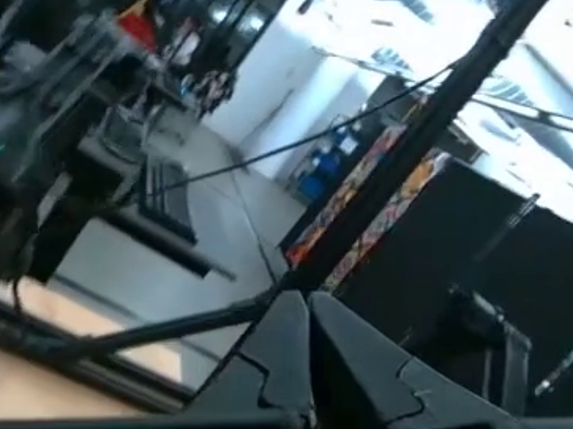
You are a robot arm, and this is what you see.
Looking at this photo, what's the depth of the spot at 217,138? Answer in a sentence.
The camera is 17.3 ft from the spot at 217,138.
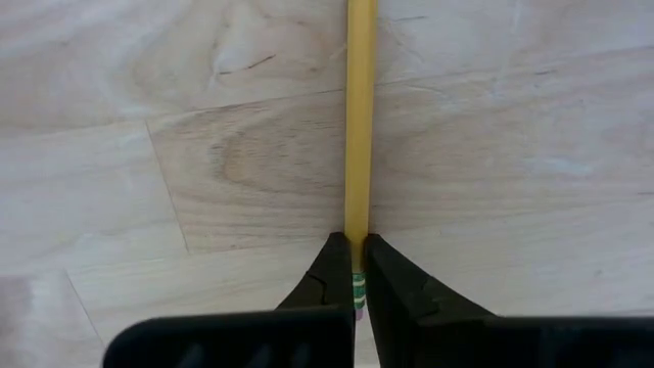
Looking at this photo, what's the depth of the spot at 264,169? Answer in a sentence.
The camera is 0.3 ft from the spot at 264,169.
